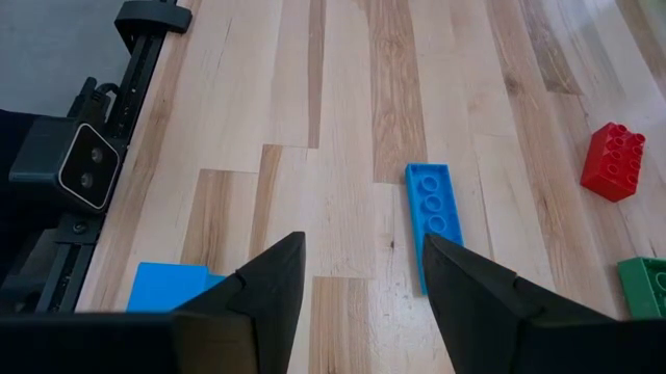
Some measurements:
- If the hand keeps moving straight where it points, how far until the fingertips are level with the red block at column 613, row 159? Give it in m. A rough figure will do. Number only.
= 0.17
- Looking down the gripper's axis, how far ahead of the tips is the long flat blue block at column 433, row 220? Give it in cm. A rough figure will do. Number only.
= 12
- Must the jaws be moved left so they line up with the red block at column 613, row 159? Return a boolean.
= False
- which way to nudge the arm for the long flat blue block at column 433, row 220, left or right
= right
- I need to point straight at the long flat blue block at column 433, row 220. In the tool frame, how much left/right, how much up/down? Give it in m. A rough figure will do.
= right 0.06 / down 0.05
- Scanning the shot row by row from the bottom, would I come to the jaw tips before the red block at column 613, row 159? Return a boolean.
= True
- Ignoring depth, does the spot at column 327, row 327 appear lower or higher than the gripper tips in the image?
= Lower
